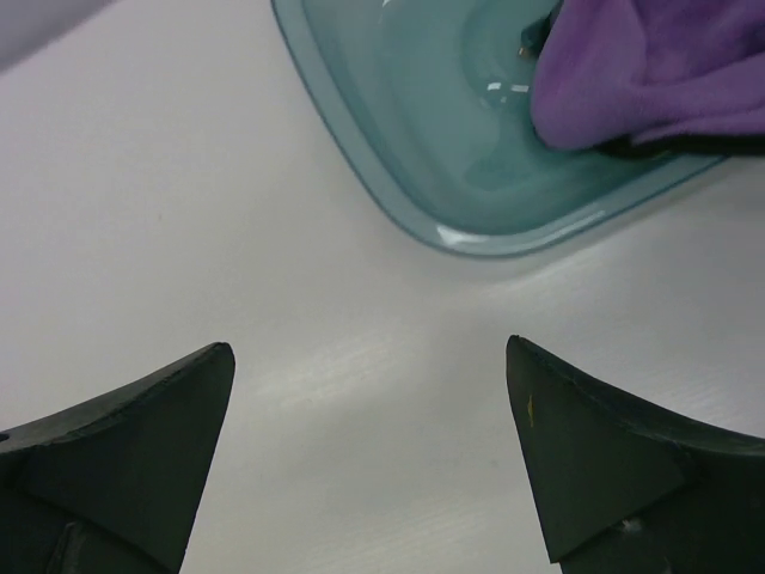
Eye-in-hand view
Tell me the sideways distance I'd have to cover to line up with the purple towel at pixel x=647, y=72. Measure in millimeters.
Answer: Right by 142 millimeters.
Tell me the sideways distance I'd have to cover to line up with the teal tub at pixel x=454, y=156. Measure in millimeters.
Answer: Right by 53 millimeters.
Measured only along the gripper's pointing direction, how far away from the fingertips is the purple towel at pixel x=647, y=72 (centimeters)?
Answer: 16.1 centimeters.
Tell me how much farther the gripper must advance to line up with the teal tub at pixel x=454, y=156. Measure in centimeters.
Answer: 19.3 centimeters.
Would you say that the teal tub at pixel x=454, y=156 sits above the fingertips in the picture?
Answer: Yes.
